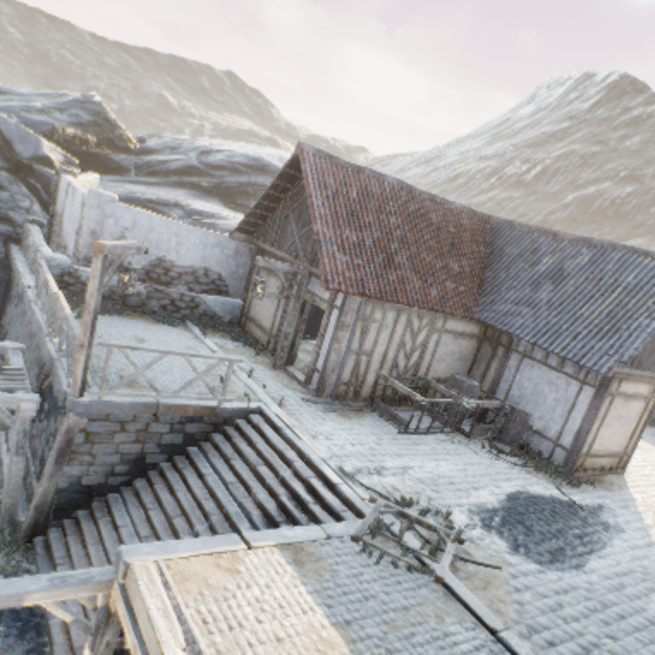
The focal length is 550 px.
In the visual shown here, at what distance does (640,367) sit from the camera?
14.1 metres

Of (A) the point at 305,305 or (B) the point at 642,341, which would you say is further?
(A) the point at 305,305

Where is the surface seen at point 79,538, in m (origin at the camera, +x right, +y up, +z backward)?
(-4.89, -4.21, -10.67)

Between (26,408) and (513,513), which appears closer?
(26,408)

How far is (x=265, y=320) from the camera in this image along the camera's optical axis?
1720 centimetres

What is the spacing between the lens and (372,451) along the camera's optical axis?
474 inches

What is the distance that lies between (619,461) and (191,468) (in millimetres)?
11907

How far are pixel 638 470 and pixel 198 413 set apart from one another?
1354 cm

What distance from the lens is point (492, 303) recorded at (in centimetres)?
1626

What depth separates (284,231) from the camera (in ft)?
53.7

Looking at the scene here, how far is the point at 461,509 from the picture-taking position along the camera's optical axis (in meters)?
10.5

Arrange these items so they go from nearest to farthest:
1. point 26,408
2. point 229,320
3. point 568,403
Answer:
point 26,408 < point 568,403 < point 229,320

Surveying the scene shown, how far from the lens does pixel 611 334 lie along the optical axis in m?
13.4

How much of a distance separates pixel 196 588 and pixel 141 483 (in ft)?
18.3

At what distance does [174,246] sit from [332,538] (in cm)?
1205

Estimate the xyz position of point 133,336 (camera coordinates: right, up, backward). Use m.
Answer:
(-5.24, -0.29, -15.04)

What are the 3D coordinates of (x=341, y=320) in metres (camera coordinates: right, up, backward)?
(0.37, 0.13, -14.00)

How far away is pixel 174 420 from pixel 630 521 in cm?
1064

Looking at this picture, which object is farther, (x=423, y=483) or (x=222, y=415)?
(x=222, y=415)

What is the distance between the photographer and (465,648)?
672cm

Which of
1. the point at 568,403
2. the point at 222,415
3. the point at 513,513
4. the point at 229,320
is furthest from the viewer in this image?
the point at 229,320

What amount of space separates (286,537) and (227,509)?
2.52 meters

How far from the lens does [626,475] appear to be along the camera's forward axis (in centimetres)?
1566
